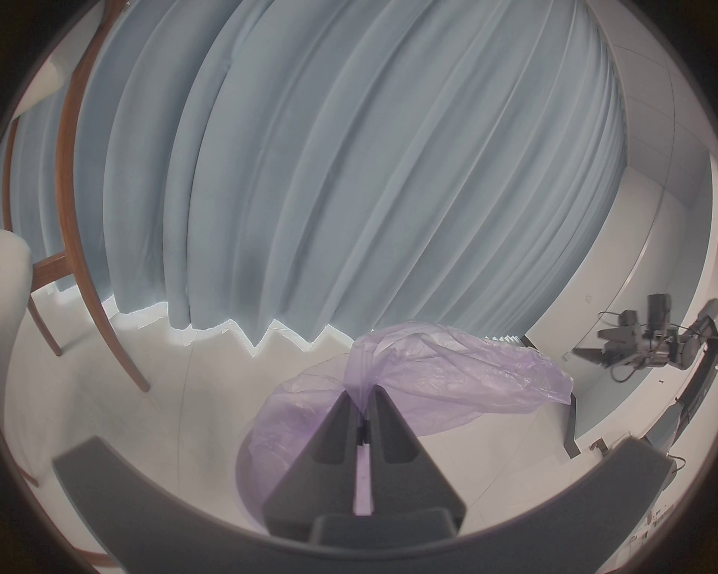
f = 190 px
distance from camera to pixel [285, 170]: 33.3 centimetres
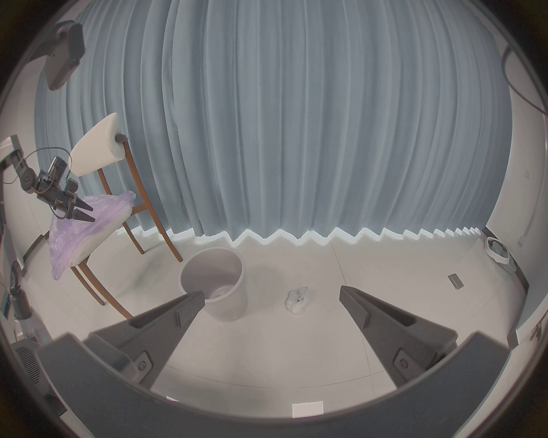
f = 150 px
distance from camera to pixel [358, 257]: 77.7 centimetres
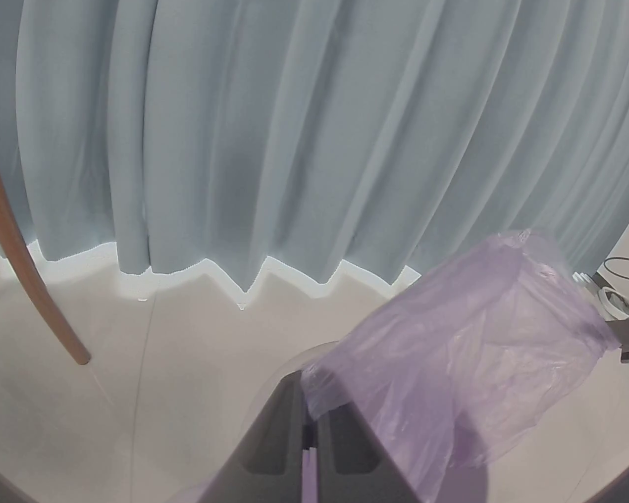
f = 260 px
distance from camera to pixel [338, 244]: 57.4 centimetres
